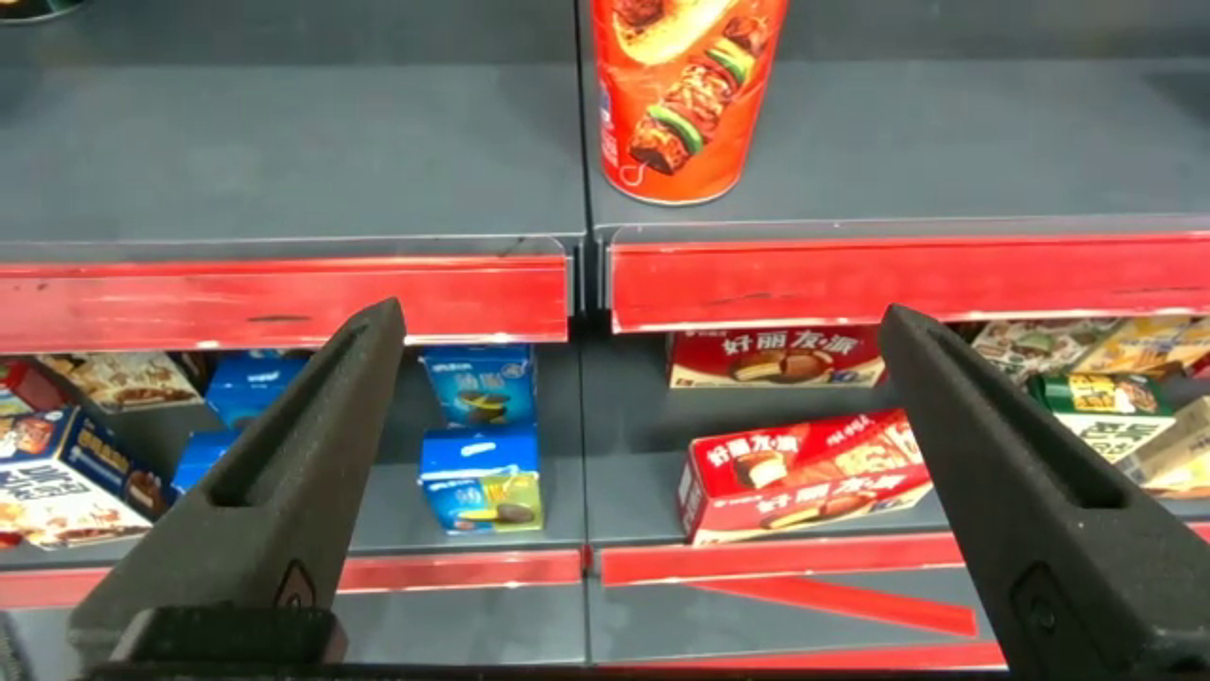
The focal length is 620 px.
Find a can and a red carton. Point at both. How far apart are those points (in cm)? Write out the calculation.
Can: pixel (687, 50), depth: about 22.0 cm
Red carton: pixel (800, 475), depth: about 51.5 cm
Difference in the image plane: about 25.5 cm
Depth difference = 51.5 - 22.0 = 29.5 cm
Distance = sqrt(difference in the image plane^2 + depth difference^2) = sqrt(25.5^2 + 29.5^2) = 39.0 cm
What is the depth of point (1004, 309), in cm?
28.1
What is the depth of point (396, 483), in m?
0.594
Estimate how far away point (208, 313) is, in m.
0.266
